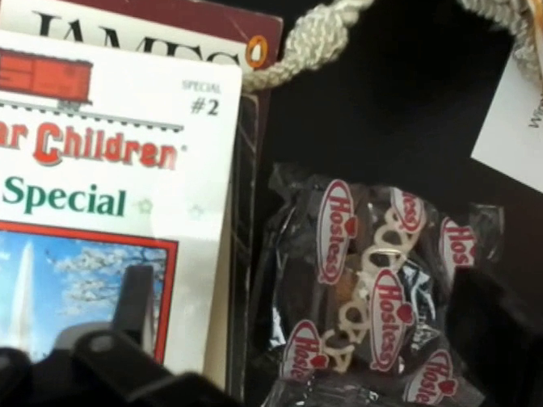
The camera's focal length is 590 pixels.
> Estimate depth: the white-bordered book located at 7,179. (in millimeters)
169mm
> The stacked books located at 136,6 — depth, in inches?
8in
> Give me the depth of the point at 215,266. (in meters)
0.19m
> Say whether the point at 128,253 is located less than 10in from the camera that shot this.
Yes
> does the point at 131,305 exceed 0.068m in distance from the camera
Yes
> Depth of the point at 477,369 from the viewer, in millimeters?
155mm
